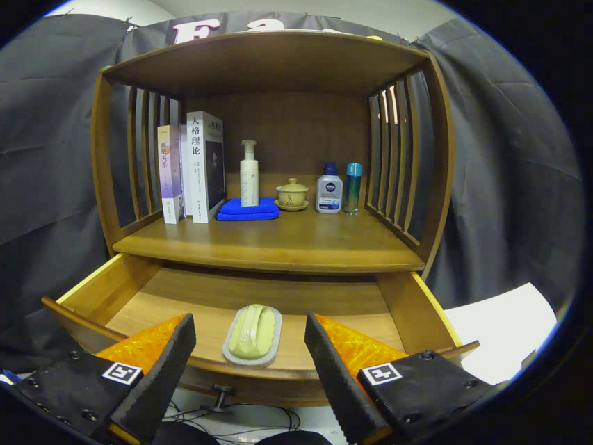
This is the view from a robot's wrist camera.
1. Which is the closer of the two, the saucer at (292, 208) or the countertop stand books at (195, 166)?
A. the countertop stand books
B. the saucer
A.
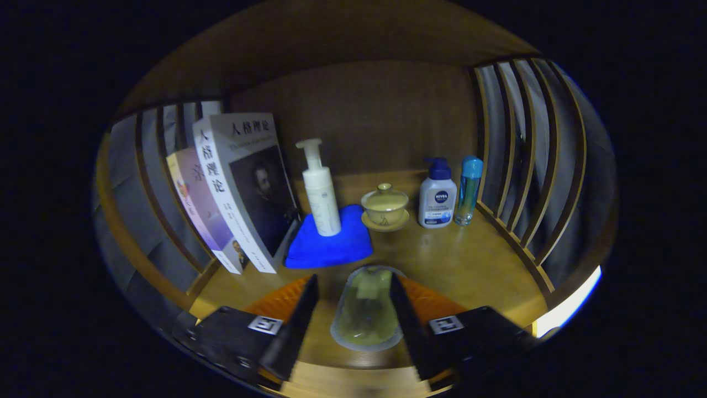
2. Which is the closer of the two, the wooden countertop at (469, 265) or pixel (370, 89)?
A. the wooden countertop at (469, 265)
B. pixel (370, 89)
A.
